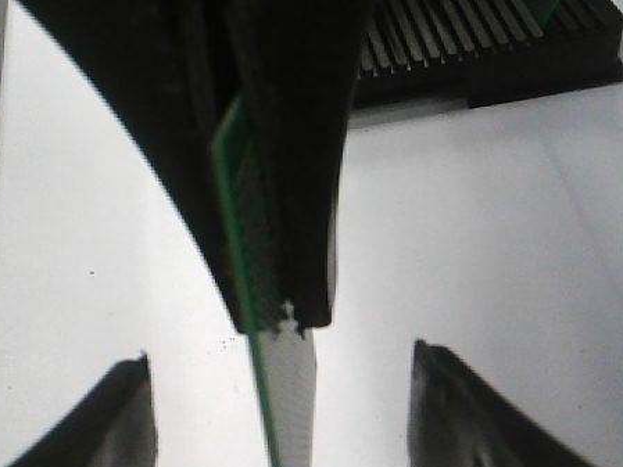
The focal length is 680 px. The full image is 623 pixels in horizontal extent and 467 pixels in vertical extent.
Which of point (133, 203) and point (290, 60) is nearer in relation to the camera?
point (290, 60)

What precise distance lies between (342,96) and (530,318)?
266 millimetres

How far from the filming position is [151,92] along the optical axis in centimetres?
9.4

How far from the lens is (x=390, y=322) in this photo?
33.5 cm

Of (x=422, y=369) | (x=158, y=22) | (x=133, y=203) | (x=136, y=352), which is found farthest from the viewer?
(x=133, y=203)

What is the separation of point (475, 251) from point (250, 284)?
27.6 centimetres

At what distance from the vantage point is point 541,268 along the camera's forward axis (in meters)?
0.346

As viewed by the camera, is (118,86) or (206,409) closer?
(118,86)

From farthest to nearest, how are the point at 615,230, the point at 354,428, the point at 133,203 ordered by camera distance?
1. the point at 133,203
2. the point at 615,230
3. the point at 354,428

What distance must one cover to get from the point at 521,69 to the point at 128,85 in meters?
0.337

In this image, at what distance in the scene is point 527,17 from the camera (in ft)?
1.275

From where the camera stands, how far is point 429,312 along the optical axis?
1.105 ft

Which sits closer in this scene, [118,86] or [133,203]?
[118,86]

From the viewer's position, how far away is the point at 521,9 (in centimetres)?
39.3

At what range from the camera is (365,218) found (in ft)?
1.205

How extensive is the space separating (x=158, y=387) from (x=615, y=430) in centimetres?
20.2

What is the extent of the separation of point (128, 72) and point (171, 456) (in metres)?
0.249

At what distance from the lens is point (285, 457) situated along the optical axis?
10.8cm

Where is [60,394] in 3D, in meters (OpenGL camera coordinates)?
(-0.120, -0.077, -0.323)

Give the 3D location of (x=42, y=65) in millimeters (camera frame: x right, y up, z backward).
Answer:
(-178, 111, -443)

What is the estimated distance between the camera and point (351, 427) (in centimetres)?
31.0

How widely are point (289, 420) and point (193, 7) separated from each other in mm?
68

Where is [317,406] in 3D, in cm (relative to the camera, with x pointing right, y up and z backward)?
(0.2, -7.9, -31.4)
